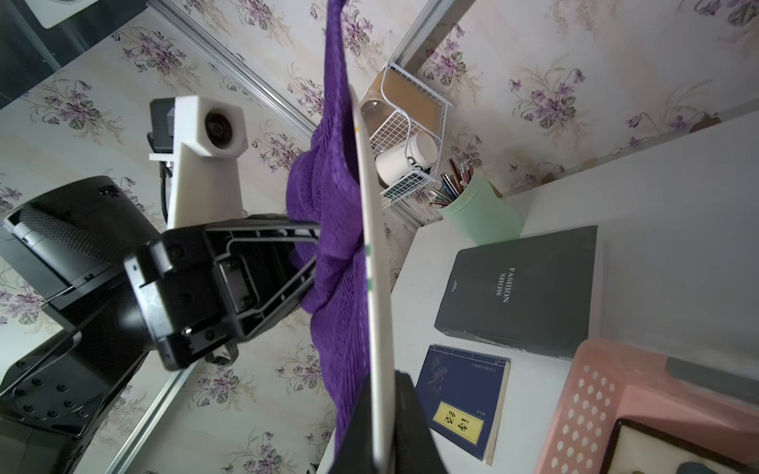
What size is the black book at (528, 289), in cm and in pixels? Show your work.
Actual span ≈ 26.4 cm
Edges: (447, 285), (600, 293)
Apparent span = √((600 − 447)² + (293 − 285)²) = 153 px
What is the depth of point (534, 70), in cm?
46.8
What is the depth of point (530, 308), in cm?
39.4
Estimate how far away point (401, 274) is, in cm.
86.1
